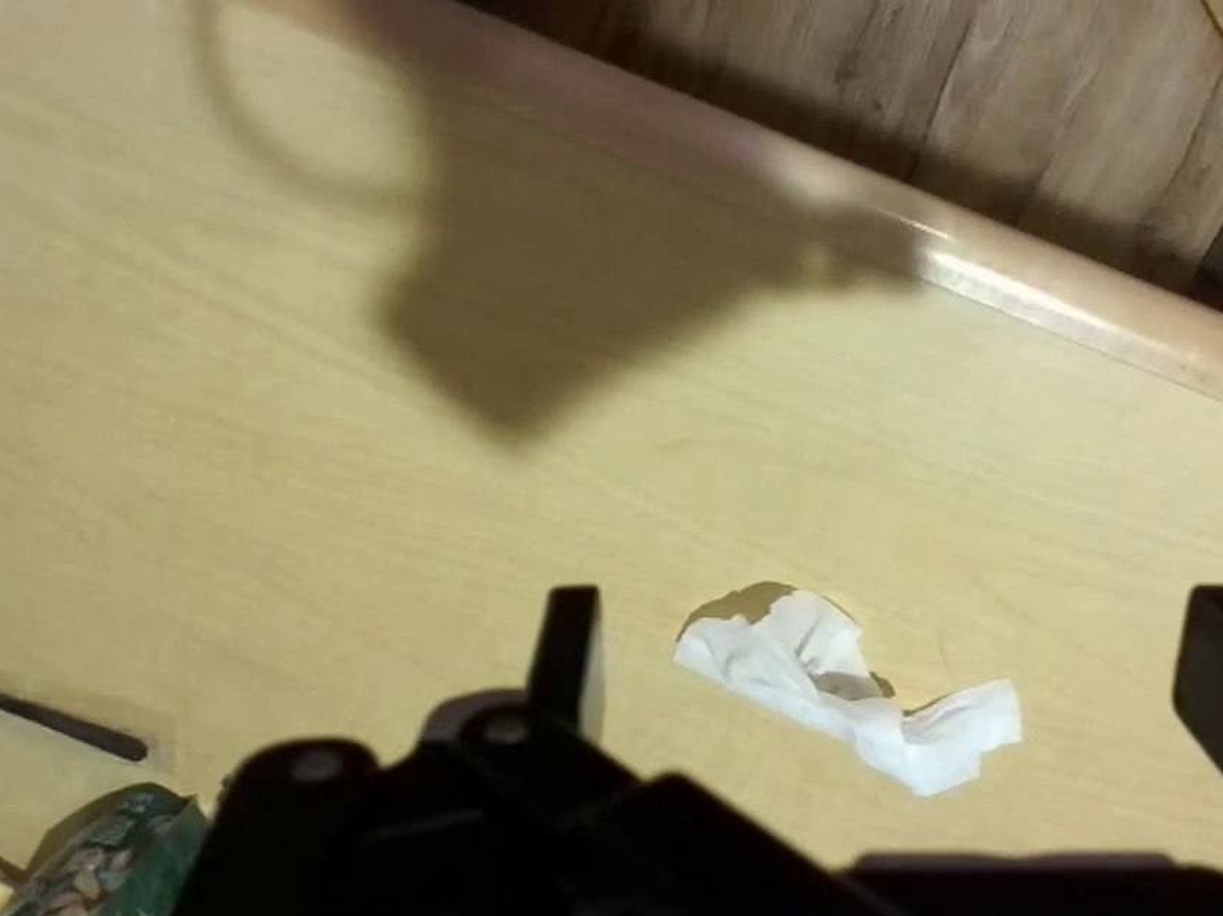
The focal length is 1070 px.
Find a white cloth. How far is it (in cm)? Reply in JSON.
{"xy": [856, 716], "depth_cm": 45.4}
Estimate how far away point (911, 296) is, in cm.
40.5
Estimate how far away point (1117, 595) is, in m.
0.449
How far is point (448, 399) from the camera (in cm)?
45.6
